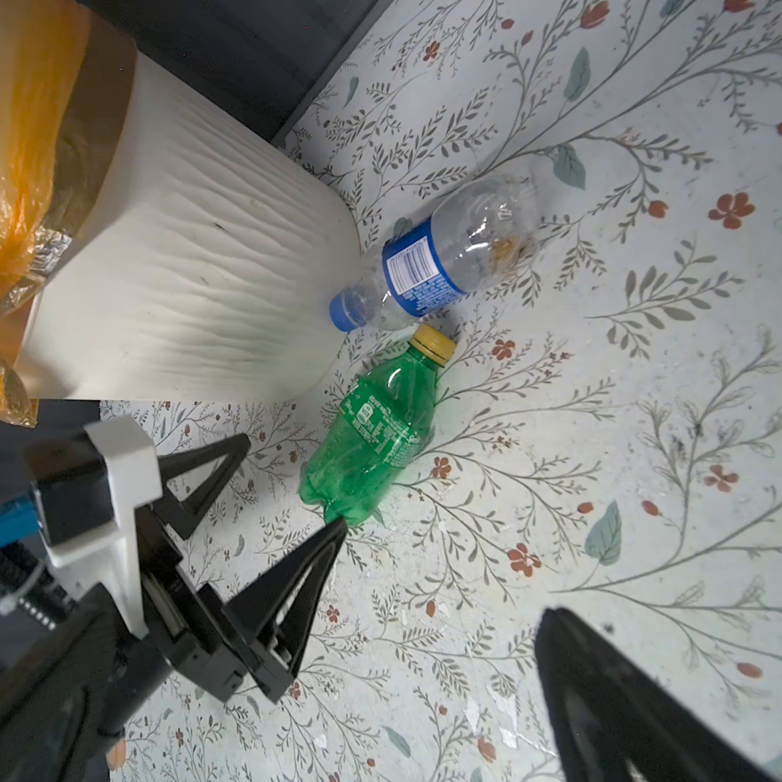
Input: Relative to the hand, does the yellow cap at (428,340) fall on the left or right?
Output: Right
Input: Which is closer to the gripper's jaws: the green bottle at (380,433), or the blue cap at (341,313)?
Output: The green bottle
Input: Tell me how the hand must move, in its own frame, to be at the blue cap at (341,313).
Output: 0.6 in right / 1.0 in down / 10.8 in forward
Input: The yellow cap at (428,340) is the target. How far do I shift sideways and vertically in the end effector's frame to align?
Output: 3.0 in right / 1.1 in down
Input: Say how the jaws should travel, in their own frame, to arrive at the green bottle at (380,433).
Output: 1.6 in right / 3.3 in down / 8.0 in forward
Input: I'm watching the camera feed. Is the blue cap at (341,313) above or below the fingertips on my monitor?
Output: Above
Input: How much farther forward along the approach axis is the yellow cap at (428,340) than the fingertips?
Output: Roughly 8.9 in
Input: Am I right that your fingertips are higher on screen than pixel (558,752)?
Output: Yes
